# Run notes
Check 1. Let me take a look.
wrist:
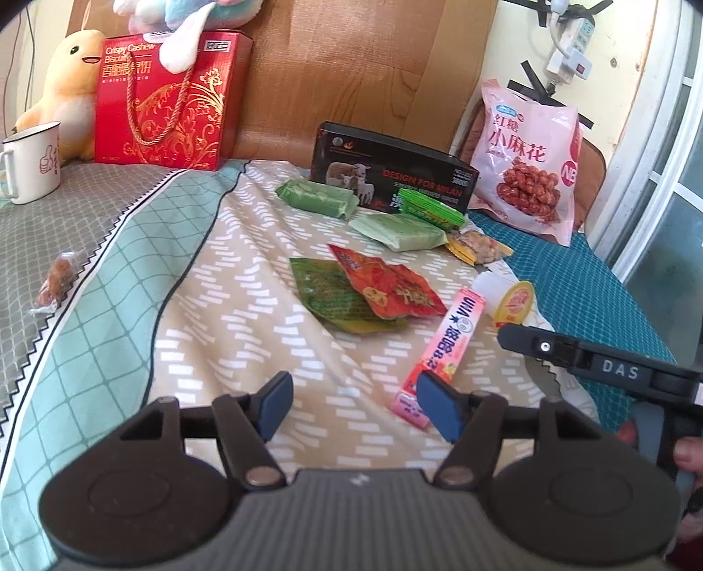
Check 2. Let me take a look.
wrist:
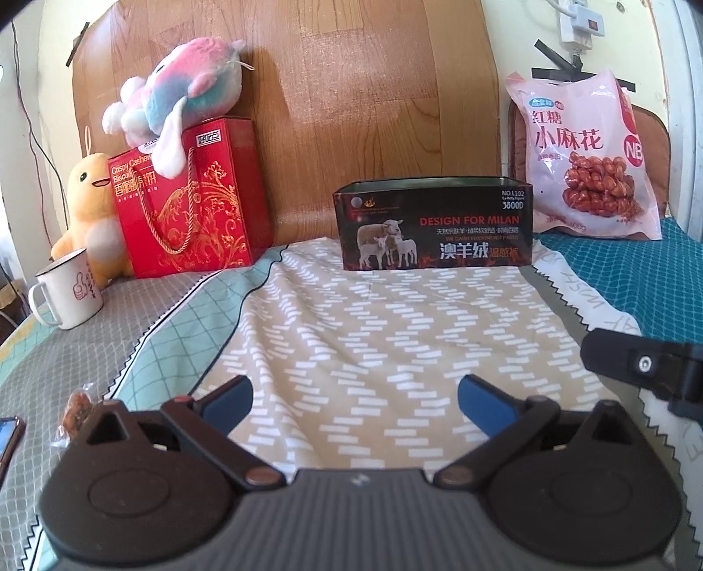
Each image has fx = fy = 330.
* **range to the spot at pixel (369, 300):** 27.8 cm
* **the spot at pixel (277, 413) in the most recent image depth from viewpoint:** 16.4 cm
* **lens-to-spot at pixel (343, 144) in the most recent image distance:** 42.8 cm
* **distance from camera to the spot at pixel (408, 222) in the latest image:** 30.7 cm
